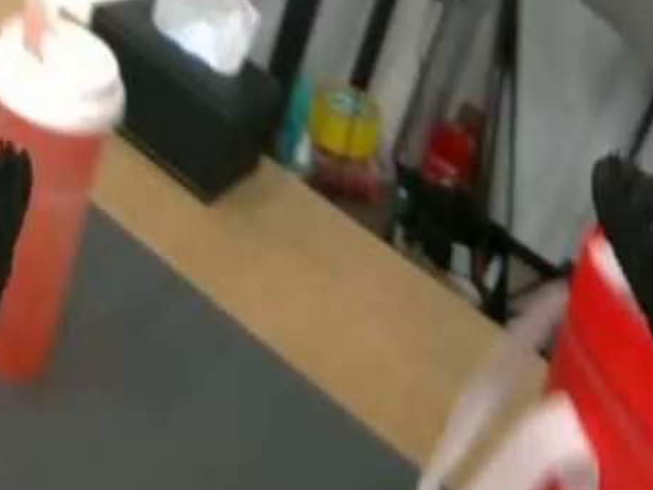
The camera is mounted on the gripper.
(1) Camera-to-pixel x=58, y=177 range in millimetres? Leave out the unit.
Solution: 429
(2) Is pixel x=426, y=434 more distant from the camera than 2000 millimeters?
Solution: No.
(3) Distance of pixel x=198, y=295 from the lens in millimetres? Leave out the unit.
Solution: 634
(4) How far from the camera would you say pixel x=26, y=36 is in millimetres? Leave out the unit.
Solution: 411
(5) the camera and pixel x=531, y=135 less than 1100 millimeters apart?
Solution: No.
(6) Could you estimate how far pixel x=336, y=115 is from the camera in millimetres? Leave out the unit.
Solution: 1145
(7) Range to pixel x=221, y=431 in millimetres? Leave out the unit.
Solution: 547
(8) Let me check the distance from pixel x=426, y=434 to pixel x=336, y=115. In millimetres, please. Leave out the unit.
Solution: 576
